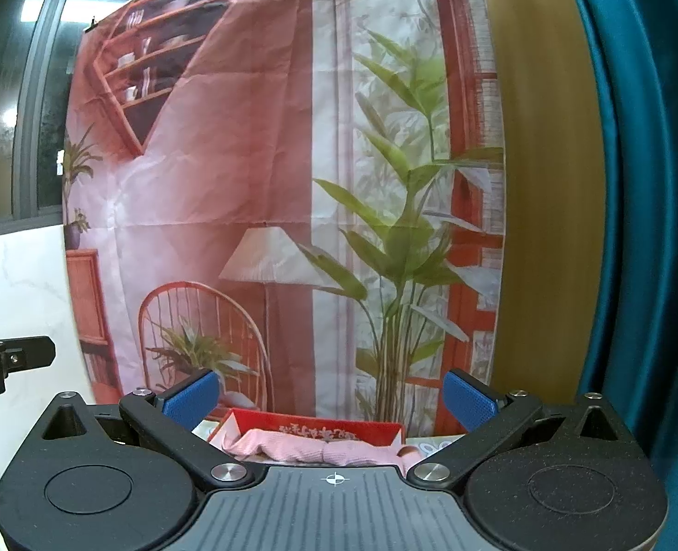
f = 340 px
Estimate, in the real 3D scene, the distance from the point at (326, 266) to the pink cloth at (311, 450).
They're about 368 mm apart.
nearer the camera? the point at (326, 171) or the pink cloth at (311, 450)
The nearer one is the pink cloth at (311, 450).
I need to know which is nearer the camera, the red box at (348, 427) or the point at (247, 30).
Pretty sure it's the red box at (348, 427).
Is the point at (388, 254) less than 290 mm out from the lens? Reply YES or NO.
NO.
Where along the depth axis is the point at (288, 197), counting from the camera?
704 mm or so.
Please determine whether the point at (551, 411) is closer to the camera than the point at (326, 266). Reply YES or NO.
YES.
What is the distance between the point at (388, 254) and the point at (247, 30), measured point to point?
It comes to 620 mm.
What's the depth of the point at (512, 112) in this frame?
That's 590 mm.
